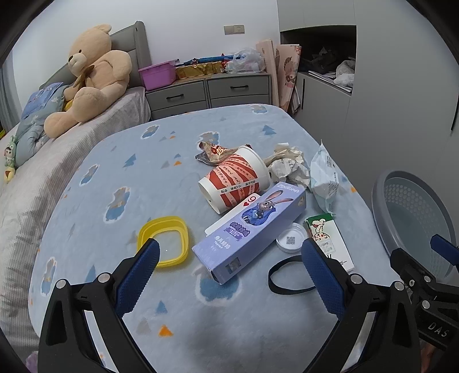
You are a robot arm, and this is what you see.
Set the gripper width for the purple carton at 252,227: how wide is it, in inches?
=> It measures about 2.0 in.
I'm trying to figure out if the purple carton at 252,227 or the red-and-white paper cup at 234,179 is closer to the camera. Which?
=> The purple carton, I think.
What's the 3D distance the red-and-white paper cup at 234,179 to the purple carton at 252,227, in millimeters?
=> roughly 65 mm
